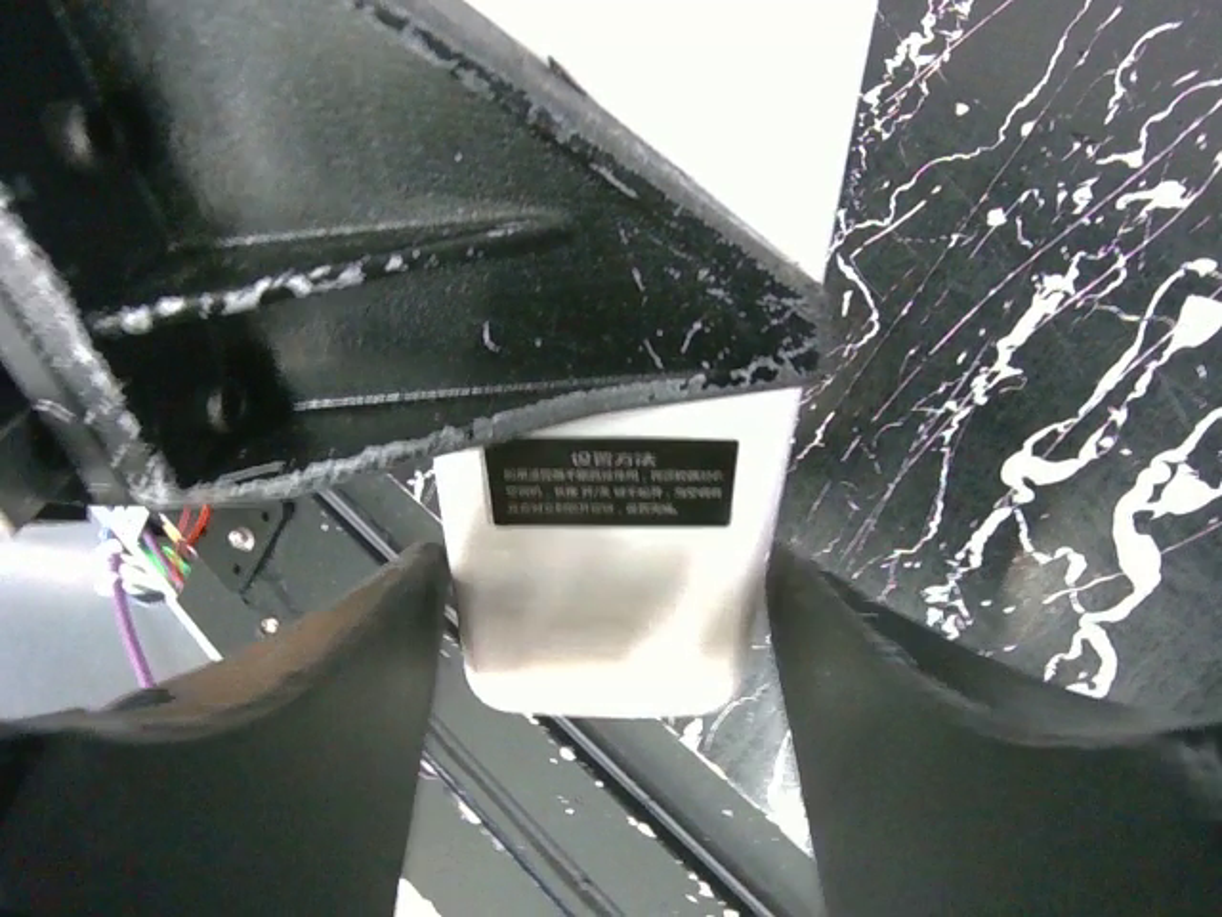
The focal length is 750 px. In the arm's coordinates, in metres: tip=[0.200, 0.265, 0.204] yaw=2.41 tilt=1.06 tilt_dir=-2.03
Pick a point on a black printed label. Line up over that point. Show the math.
Black printed label: pixel (545, 482)
Where the gripper would land: (609, 564)
Gap right in the picture ≈ 0.011 m (measured in the arm's xy plane; from this camera angle, the point appears left of the landing spot)
Gap up in the picture ≈ 0.012 m
Picture right, in the arm's axes = (cos(yaw), sin(yaw)) = (cos(2.41), sin(2.41)) = (-0.744, 0.668)
Picture up, in the arm's axes = (-sin(yaw), cos(yaw)) = (-0.668, -0.744)
Move = gap right × picture right + gap up × picture up = 0.011 × (-0.744, 0.668) + 0.012 × (-0.668, -0.744) = (-0.016, -0.002) m
New position = tip + move = (0.200, 0.265) + (-0.016, -0.002) = (0.184, 0.263) m
Length of the move = √((-0.016)² + (-0.002)²) = 0.016 m
Lined up before moving (within 0.02 m)? 0.016 < 0.02, so yes
